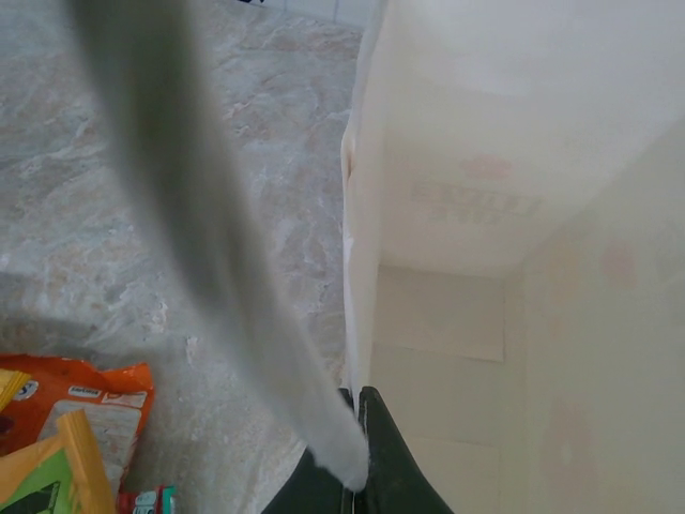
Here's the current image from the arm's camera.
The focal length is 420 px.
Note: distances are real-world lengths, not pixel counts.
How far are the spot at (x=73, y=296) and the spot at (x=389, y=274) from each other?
That's roughly 25.9 centimeters.
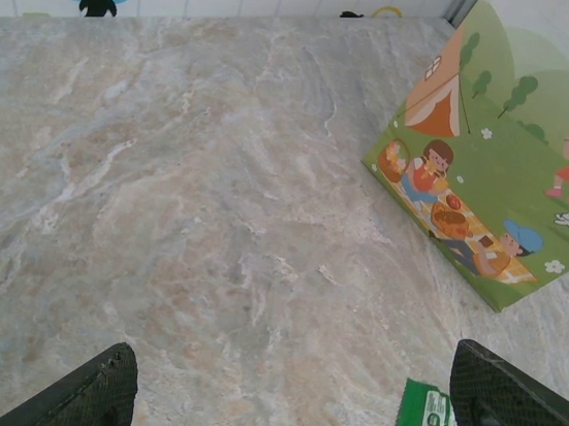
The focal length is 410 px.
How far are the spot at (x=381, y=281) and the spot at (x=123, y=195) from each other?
That's roughly 23.8 centimeters.
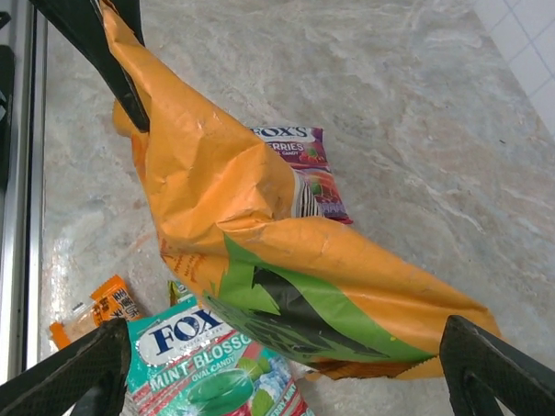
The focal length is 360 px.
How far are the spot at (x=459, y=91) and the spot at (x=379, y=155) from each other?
That's roughly 20.2 centimeters.
